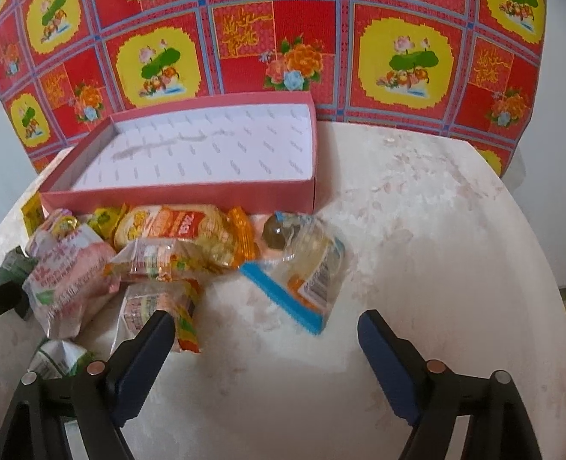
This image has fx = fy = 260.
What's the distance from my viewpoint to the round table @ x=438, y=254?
Close to 6.2 inches.
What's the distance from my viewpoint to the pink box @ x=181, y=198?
Close to 6.9 inches.
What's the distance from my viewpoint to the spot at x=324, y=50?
Close to 9.4 inches.
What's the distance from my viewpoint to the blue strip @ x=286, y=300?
Close to 5.1 inches.
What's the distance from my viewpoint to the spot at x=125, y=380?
Close to 2.3 inches.
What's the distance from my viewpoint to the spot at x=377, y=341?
Close to 3.4 inches.
